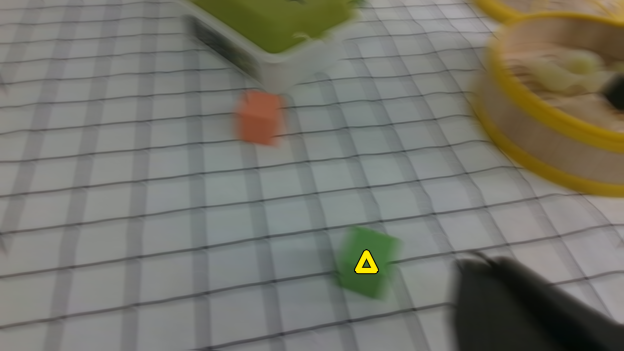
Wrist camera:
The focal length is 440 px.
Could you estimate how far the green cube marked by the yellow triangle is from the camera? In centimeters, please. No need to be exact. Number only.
30
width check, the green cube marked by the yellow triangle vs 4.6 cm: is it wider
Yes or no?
no
